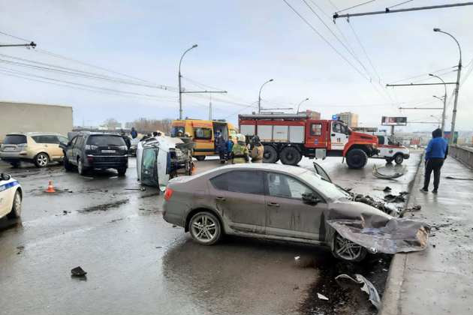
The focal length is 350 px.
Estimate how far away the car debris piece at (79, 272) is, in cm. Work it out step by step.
Opposite edges: (70, 272), (87, 272)
Real span ≈ 22.0 cm
Span in the image = 87 - 70 = 17 px
Depth = focal length · real span / span in the image = 350 · 22.0 / 17 = 452.9 cm
